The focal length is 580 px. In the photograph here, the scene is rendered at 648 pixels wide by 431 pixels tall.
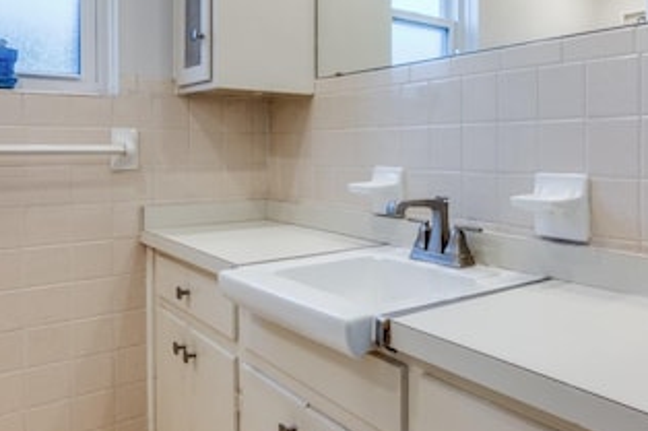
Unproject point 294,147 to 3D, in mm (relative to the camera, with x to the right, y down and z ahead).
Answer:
(-95, -254, 2153)

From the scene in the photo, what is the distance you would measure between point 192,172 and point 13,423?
2.97 feet

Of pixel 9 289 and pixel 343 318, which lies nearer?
pixel 343 318

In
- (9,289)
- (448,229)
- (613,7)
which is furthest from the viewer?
(9,289)

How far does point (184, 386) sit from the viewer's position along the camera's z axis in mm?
1863

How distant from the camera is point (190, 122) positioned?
2.17 meters

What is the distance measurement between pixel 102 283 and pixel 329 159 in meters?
0.84

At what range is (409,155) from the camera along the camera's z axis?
5.25 ft

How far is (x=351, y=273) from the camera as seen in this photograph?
4.92 ft

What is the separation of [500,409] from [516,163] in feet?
2.15

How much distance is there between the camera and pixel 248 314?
1406 millimetres

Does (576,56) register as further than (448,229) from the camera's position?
No

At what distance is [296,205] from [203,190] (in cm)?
34

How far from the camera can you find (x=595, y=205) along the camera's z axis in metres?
1.09

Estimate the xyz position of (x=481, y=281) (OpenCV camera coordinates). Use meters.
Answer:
(0.34, 0.14, 1.21)

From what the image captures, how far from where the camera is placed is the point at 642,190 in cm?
101

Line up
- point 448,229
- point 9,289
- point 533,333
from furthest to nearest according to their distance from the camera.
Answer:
point 9,289, point 448,229, point 533,333

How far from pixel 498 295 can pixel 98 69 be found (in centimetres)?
163

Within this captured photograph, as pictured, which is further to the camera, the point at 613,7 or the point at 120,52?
the point at 120,52

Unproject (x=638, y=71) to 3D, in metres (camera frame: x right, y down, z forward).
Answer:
(0.60, -0.27, 1.00)

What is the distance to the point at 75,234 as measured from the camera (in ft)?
6.69

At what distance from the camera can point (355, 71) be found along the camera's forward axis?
1.85 m

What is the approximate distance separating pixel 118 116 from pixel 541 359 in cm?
170
